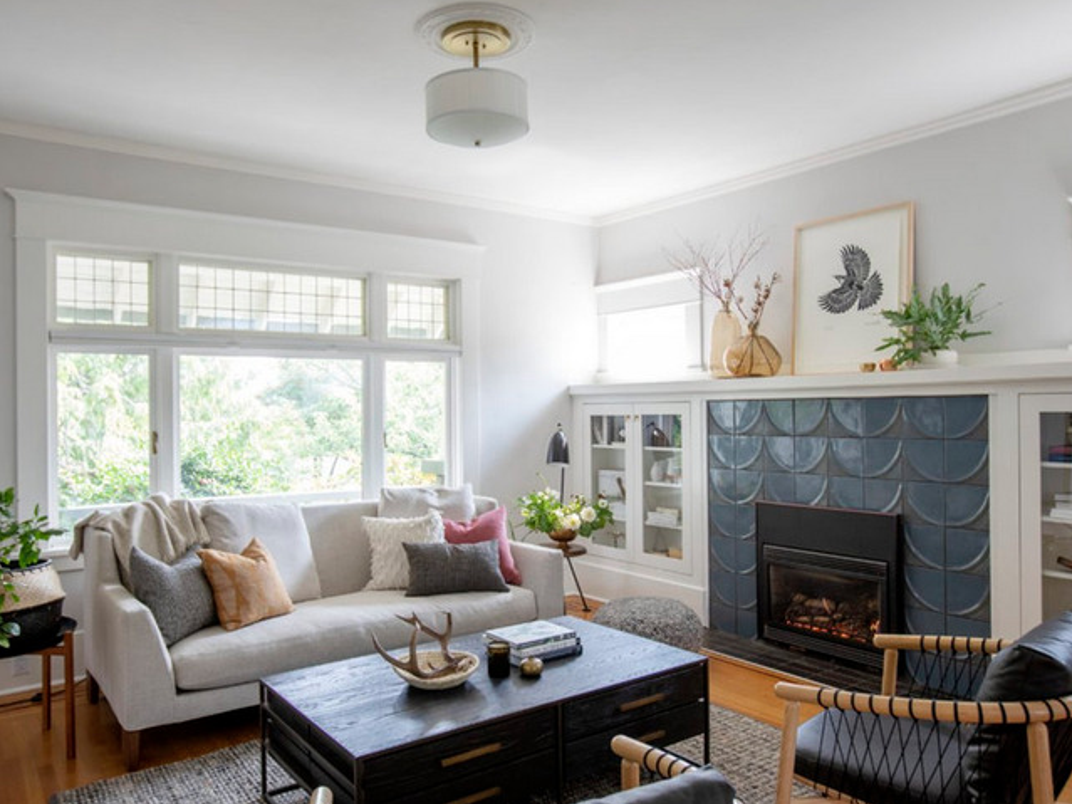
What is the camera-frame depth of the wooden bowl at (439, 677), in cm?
248.3
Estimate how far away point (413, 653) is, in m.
2.550
